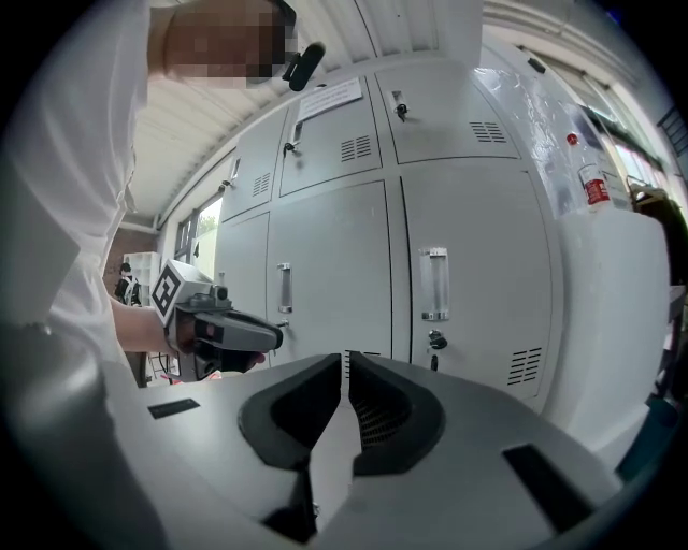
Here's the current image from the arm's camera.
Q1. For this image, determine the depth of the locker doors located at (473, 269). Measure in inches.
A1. roughly 8.1 in

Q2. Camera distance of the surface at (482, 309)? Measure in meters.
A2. roughly 0.199 m

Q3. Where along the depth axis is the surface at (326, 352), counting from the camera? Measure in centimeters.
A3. roughly 30.0 cm

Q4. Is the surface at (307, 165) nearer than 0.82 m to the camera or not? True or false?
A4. true

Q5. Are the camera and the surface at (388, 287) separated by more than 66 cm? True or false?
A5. false

